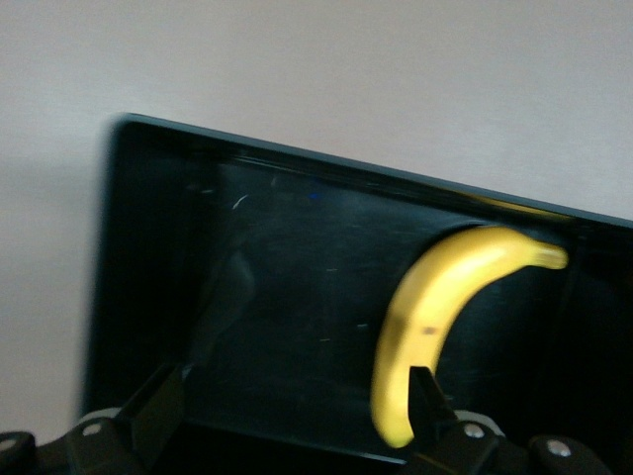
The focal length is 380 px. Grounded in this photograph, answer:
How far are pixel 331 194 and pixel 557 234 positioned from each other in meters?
0.172

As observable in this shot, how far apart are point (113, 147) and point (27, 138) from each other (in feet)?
0.504

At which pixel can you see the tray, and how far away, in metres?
[147, 296], 0.255 metres

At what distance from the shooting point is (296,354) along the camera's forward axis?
307 millimetres

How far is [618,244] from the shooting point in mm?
260

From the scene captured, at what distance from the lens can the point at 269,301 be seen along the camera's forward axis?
0.981 feet

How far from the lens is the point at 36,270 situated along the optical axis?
0.986ft

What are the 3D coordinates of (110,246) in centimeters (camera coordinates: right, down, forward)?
(-11.1, 0.3, 20.2)

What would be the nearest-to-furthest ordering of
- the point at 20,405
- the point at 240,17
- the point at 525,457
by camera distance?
the point at 525,457 < the point at 240,17 < the point at 20,405

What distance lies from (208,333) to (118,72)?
205 mm

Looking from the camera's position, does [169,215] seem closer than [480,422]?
No

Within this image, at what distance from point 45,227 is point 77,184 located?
0.143 feet

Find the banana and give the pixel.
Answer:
(435,317)

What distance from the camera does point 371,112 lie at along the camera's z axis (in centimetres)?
27.4

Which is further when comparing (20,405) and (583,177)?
(20,405)

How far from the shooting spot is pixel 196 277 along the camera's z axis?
297mm

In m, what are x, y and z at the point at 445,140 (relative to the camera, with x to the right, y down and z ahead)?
(0.091, -0.074, 0.276)

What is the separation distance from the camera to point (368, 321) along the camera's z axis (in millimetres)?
300

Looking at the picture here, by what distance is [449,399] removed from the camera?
312mm
